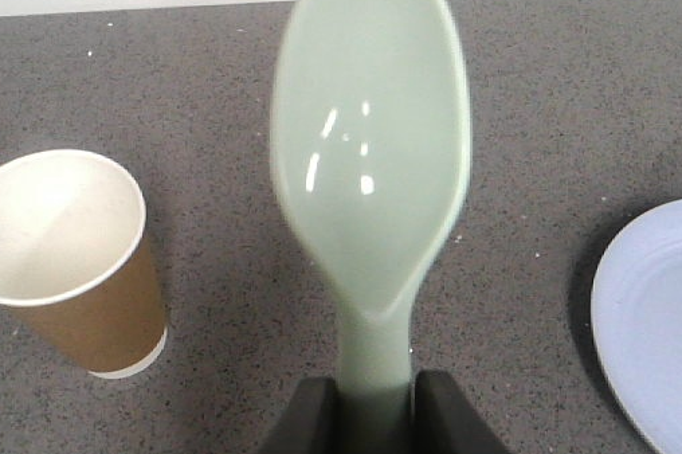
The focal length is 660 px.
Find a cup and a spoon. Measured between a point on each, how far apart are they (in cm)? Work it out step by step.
Cup: pixel (54, 250), depth ≈ 37.7 cm
Spoon: pixel (369, 113), depth ≈ 11.5 cm
Offset in the image plane ≈ 18.1 cm
Depth offset = 37.7 - 11.5 = 26.2 cm
Straight-line distance = √(offset in the image plane² + depth offset²) = √(18.1² + 26.2²) = 31.8 cm
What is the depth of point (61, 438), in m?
0.387
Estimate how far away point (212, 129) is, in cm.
51.5
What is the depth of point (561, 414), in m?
0.413
